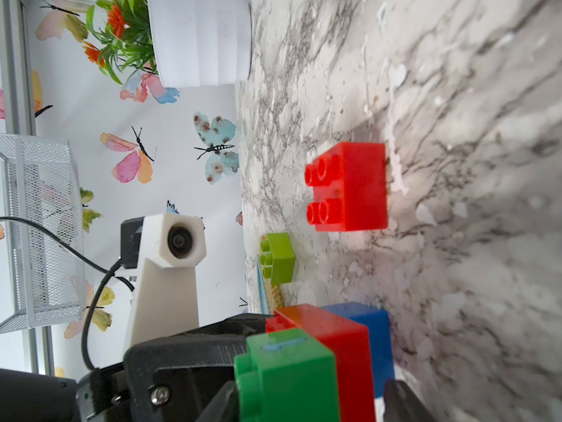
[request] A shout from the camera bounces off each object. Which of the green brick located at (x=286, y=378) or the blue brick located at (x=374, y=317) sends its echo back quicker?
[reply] the green brick
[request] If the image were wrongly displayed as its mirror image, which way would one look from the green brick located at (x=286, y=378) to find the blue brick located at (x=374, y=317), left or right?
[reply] left
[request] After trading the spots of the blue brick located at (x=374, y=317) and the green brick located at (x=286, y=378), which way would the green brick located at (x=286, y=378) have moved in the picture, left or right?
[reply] right
